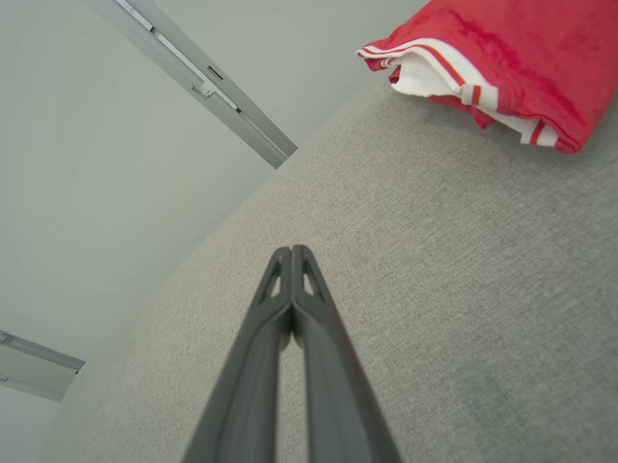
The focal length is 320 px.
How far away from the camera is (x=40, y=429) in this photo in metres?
0.840

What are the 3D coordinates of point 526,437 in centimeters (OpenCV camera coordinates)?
(8.5, 8.1, 12.8)

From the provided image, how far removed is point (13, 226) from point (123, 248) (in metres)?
0.260

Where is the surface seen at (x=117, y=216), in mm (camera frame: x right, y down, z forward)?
(-473, -37, 742)

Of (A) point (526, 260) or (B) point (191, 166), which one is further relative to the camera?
(B) point (191, 166)

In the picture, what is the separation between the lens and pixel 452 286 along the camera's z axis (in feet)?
0.579

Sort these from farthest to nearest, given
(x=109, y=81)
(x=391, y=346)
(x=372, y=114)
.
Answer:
(x=109, y=81) > (x=372, y=114) > (x=391, y=346)

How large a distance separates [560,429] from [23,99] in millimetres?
863

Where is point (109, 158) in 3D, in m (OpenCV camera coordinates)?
(-0.444, -0.163, 0.664)

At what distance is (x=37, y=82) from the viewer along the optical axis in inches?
21.83

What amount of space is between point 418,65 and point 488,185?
9.7cm

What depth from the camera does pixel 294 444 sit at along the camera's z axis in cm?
18.4

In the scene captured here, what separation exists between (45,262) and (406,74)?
0.955 meters

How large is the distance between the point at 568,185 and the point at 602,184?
0.013 m

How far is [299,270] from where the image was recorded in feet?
0.299

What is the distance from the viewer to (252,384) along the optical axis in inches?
2.34

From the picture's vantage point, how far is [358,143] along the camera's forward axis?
31.5 cm

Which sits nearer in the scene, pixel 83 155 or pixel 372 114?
pixel 372 114

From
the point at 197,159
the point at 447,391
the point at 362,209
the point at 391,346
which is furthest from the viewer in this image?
the point at 197,159

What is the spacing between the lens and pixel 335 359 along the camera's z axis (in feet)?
0.214

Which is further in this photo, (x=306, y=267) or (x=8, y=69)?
(x=8, y=69)

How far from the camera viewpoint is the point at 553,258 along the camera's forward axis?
154 millimetres

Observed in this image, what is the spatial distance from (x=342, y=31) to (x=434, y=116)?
0.470 meters
